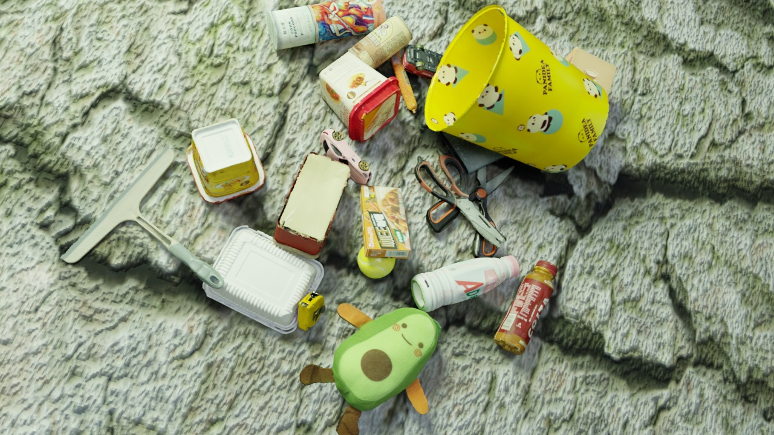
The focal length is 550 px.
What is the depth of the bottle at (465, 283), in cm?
99.0
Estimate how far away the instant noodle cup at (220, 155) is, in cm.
92.0
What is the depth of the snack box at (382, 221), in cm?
96.6
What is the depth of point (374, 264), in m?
0.930
